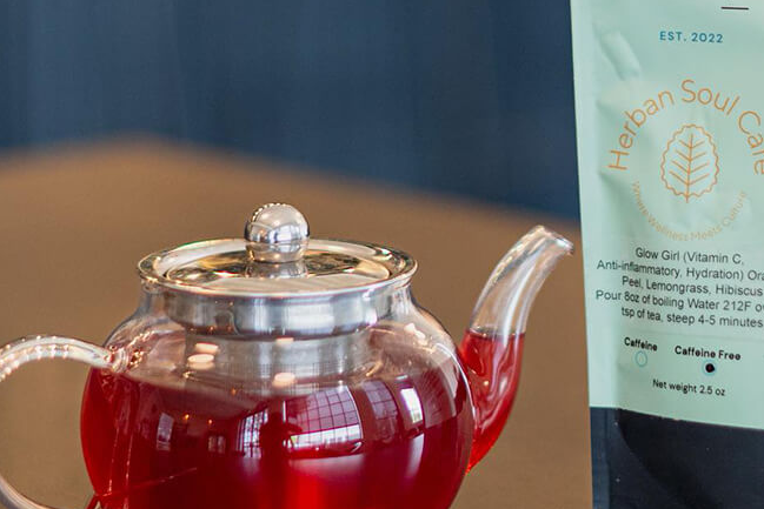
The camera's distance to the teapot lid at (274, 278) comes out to 721 millimetres.
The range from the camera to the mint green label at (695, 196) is 757 millimetres.
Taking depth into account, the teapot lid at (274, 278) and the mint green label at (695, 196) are 122 millimetres apart.
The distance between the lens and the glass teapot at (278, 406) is 711 millimetres.
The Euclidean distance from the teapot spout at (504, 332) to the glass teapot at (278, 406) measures 100 millimetres.
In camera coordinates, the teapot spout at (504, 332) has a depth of 790 millimetres.
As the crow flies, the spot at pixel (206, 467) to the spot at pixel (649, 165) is 151 millimetres.
